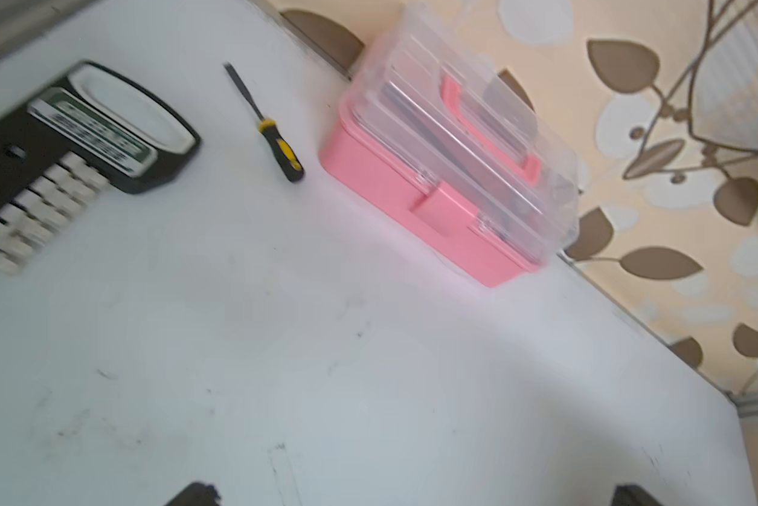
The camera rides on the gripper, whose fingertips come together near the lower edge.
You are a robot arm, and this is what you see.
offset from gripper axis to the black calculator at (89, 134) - 231 millimeters left, 43 millimeters up
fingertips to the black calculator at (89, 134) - 333 millimeters
